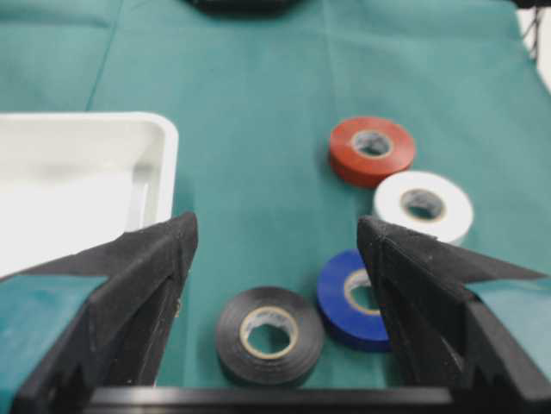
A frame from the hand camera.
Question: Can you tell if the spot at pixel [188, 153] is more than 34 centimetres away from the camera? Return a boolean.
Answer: true

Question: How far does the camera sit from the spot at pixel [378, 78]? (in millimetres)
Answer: 586 millimetres

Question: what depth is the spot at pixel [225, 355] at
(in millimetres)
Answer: 342 millimetres

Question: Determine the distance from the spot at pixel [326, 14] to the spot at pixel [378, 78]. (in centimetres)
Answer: 14.5 centimetres

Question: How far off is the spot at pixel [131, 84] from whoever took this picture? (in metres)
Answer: 0.564 metres

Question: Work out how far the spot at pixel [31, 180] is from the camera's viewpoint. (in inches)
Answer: 18.2 inches

